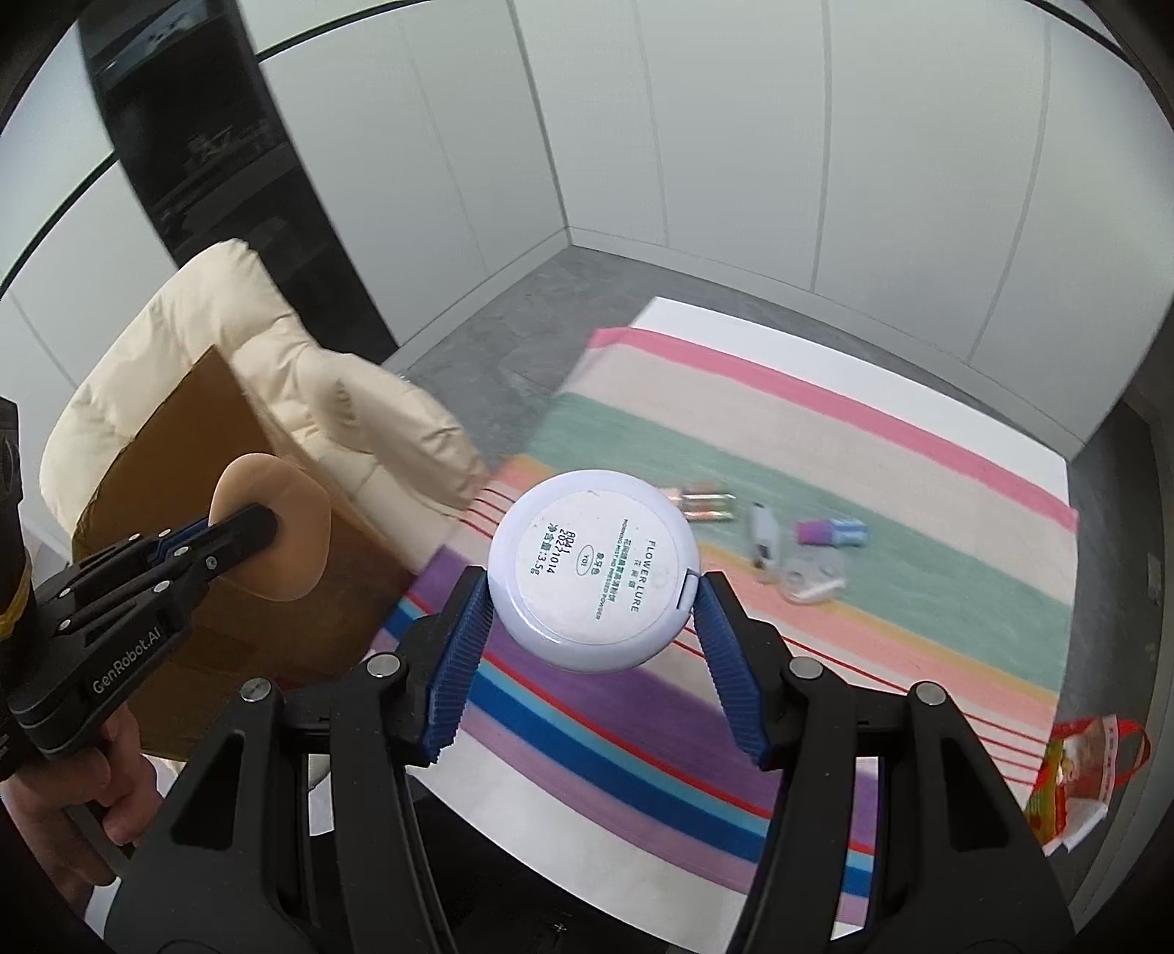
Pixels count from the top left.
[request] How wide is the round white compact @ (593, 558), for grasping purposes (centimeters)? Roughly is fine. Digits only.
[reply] 5
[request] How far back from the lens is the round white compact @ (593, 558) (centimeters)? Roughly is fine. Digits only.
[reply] 11
